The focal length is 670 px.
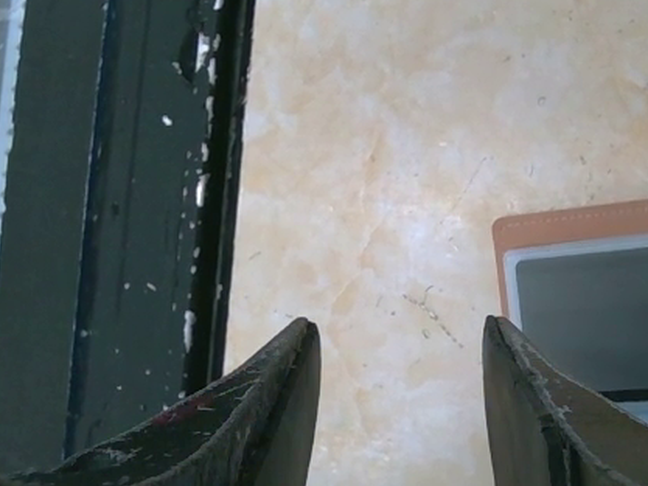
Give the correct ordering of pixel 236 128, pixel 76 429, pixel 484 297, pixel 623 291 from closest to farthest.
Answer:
pixel 623 291 < pixel 484 297 < pixel 236 128 < pixel 76 429

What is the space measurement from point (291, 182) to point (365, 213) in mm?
39

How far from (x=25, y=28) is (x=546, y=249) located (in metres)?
0.29

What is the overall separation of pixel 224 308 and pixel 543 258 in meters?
0.15

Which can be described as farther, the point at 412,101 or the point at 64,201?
the point at 64,201

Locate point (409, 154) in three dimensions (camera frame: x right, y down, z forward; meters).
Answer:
(0.036, -0.037, 0.277)

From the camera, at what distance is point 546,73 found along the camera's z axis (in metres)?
0.25

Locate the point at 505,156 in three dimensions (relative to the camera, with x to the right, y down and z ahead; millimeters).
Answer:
(72, -34, 259)

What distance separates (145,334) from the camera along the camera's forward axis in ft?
1.07

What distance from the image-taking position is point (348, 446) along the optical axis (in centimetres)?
28.0

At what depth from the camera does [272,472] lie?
0.320ft

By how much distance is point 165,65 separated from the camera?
0.33m

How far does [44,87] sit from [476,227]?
23.3 centimetres

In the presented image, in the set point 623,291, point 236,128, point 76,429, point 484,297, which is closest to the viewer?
point 623,291

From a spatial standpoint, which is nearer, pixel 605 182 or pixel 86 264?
pixel 605 182

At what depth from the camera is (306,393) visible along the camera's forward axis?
0.13 meters

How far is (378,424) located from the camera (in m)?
0.28

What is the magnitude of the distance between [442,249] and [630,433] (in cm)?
18.8

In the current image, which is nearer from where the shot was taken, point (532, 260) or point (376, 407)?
point (532, 260)

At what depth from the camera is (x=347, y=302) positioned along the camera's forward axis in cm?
28.5

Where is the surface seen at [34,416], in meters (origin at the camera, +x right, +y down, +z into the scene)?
(-0.139, 0.085, 0.348)

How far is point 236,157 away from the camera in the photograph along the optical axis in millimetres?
314

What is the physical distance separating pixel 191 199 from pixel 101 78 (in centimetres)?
8.0
